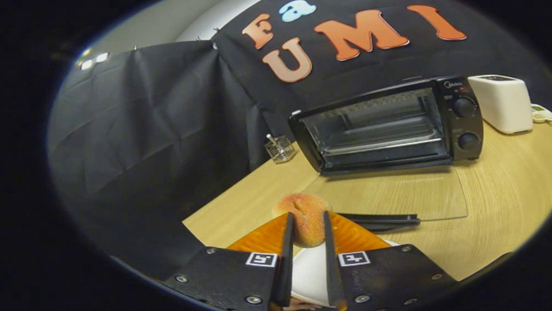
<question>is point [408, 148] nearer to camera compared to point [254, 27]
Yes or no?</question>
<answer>Yes.</answer>
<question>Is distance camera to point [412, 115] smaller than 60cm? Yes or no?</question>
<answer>Yes.</answer>
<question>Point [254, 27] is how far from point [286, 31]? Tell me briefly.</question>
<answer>Looks like 26.3cm.</answer>
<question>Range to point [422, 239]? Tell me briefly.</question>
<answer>About 14.8cm.</answer>
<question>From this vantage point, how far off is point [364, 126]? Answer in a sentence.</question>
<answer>It's about 47.5cm away.</answer>
